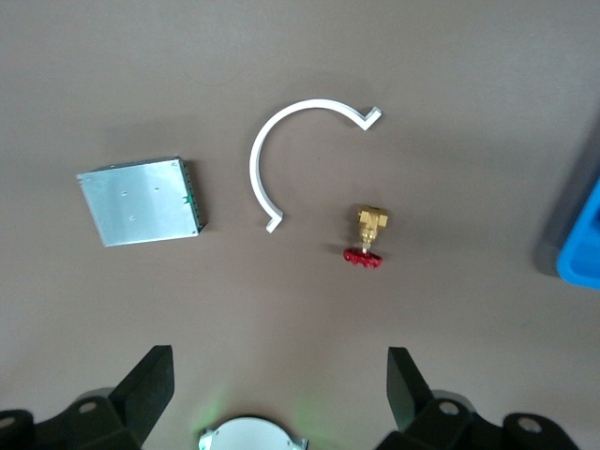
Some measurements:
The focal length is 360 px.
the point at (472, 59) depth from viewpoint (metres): 0.40
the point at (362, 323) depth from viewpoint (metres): 0.55
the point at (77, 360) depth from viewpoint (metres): 0.59
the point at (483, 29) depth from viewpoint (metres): 0.39
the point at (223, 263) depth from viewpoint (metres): 0.52
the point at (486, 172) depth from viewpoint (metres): 0.45
